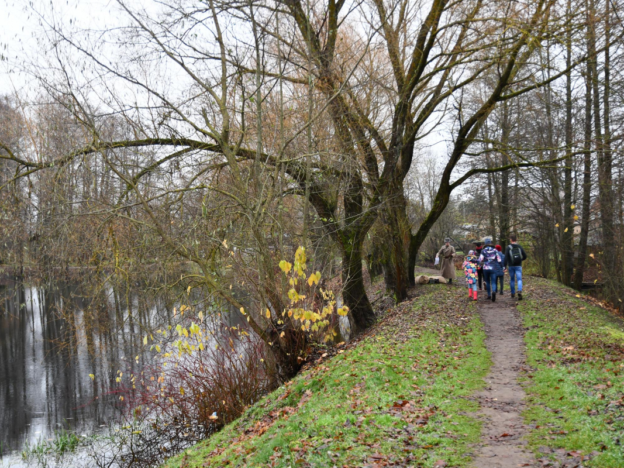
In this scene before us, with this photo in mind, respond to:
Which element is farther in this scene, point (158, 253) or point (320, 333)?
point (320, 333)

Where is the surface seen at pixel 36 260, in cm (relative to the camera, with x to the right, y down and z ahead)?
(-534, 52, 994)

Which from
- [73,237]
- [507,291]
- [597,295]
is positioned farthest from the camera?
[597,295]

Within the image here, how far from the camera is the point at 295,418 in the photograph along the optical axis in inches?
280

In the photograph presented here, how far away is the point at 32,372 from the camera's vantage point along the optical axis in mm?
16731

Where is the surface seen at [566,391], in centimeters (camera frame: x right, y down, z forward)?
(330, 205, 675)

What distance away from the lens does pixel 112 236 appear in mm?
9371

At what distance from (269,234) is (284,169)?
1.41m

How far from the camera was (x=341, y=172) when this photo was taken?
36.9 feet

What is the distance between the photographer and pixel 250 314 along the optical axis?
10452mm

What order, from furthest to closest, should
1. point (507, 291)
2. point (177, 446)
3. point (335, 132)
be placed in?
point (507, 291), point (335, 132), point (177, 446)

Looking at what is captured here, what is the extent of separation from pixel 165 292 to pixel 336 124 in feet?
20.3

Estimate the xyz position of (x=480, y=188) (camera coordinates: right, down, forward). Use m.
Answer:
(10.08, -2.71, 31.08)

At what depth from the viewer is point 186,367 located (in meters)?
12.7

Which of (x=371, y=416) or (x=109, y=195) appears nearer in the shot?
(x=371, y=416)

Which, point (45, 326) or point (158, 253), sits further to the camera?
point (45, 326)

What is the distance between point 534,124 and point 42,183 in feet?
77.3

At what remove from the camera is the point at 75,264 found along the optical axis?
10076 mm

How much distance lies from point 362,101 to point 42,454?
37.5ft

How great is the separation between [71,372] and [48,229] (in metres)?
9.11

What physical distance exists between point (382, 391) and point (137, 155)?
659 cm

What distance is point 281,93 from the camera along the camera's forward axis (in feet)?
34.2

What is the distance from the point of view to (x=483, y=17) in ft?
48.5
